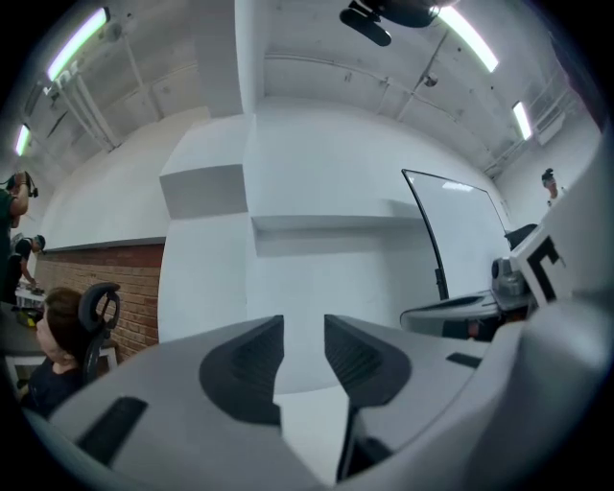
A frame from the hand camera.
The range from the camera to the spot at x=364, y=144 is 38.3 in.
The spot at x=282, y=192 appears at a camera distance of 27.0 in.
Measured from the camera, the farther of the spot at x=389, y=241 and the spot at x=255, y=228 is the spot at x=389, y=241.
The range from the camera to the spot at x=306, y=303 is 26.7 in.
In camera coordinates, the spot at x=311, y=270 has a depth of 29.0 in.
